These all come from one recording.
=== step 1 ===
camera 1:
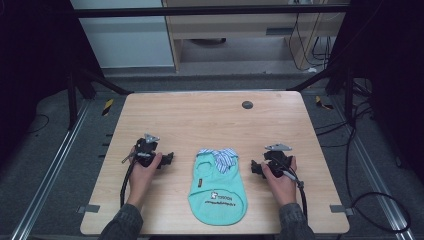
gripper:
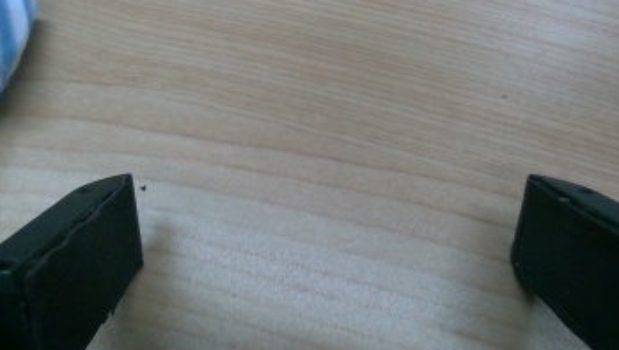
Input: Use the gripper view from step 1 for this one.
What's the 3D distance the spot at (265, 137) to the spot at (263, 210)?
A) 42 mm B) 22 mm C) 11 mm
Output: B
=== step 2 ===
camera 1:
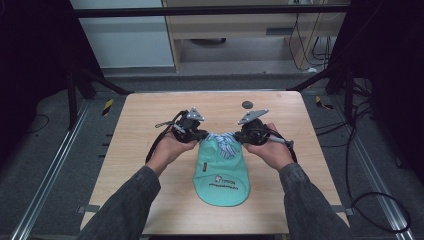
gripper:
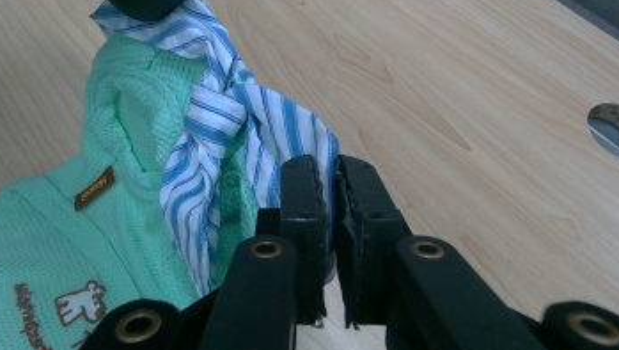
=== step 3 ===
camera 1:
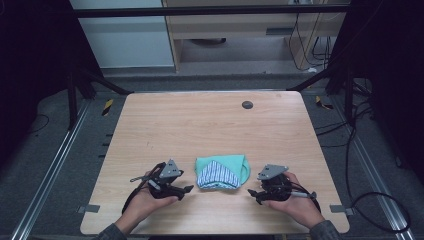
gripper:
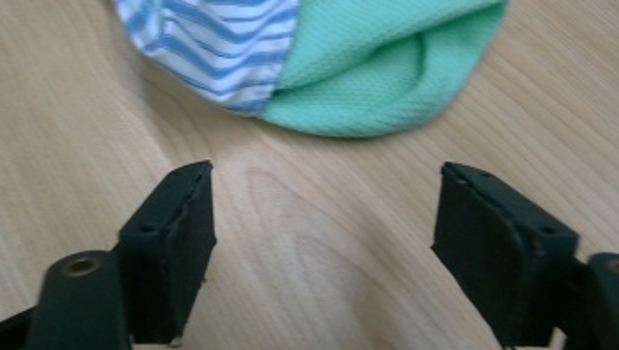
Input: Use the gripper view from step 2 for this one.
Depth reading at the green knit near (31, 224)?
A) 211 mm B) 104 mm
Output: A
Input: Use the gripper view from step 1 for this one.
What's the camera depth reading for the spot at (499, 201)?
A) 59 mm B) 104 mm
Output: B
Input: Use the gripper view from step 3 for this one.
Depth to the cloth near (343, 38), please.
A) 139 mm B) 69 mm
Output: A
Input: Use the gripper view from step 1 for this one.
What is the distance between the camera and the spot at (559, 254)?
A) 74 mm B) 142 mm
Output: A
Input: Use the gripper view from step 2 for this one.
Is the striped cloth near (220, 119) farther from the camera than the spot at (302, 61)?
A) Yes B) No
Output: B
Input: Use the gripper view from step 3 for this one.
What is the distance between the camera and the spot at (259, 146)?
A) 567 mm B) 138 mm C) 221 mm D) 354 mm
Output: B
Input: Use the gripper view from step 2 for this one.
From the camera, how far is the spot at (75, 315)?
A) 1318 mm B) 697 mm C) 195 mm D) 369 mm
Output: C
